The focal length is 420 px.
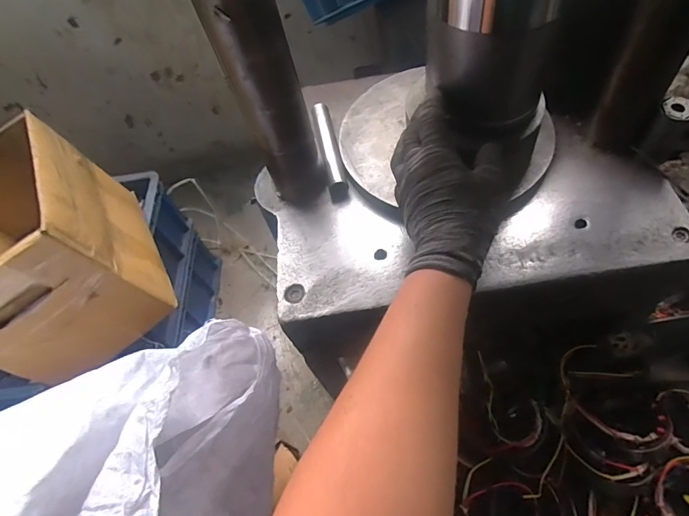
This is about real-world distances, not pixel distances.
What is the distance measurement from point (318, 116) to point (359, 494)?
1.521 feet

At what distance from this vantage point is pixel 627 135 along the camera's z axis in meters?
0.45

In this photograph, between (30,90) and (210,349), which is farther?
(30,90)

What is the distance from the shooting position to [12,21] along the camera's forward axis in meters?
0.92

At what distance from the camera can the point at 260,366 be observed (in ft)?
1.35

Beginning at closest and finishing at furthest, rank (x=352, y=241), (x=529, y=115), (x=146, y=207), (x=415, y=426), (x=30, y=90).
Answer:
(x=415, y=426), (x=529, y=115), (x=352, y=241), (x=146, y=207), (x=30, y=90)

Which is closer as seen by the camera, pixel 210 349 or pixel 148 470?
pixel 148 470

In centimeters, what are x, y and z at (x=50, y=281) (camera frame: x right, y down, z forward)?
(-32.1, 2.6, 49.6)

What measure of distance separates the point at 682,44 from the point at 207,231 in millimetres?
991

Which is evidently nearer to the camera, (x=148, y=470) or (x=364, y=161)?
(x=148, y=470)

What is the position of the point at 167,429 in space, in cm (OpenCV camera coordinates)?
(-17.7, 17.5, 44.4)

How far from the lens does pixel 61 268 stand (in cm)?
49.6

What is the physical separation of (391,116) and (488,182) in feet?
0.77

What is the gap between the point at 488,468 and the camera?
24.16 inches

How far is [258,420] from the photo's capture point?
427 mm

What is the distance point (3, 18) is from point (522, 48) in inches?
41.29

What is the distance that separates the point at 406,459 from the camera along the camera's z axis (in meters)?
0.25

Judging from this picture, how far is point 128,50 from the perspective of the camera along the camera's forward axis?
0.94m

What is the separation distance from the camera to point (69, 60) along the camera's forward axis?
3.324 feet

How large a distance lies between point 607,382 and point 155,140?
1148 millimetres

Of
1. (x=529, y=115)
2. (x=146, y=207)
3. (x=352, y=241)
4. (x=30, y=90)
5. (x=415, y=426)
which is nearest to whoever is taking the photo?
(x=415, y=426)

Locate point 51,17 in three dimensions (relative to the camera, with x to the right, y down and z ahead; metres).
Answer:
(-0.588, -0.487, 0.910)

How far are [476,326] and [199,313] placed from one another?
0.56 m
